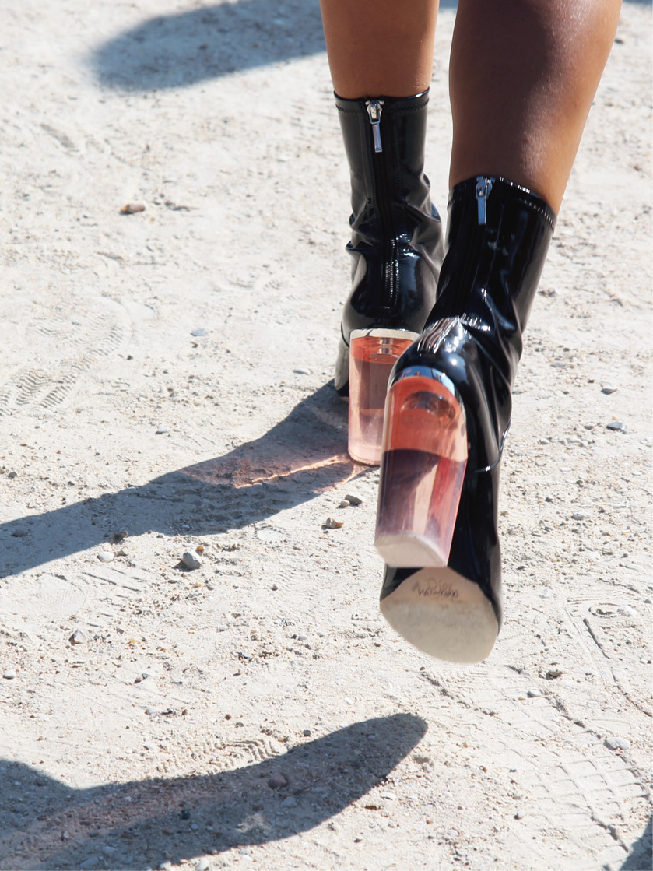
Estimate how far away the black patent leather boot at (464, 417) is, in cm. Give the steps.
Endpoints: (488, 176), (424, 653)
Actual span ≈ 31.4 cm
Apparent span = sqrt((488 - 424)^2 + (653 - 176)^2) = 481 px
Focal length ≈ 4090 px
Distance from the camera = focal length * actual span / apparent span = 4090 * 31.4 / 481 = 267.0 cm
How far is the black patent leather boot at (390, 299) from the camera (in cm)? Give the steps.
Endpoints: (378, 97), (378, 461)
Actual span ≈ 26.9 cm
Apparent span = 461 - 97 = 364 px
Distance from the camera = focal length * actual span / apparent span = 4090 * 26.9 / 364 = 302.3 cm
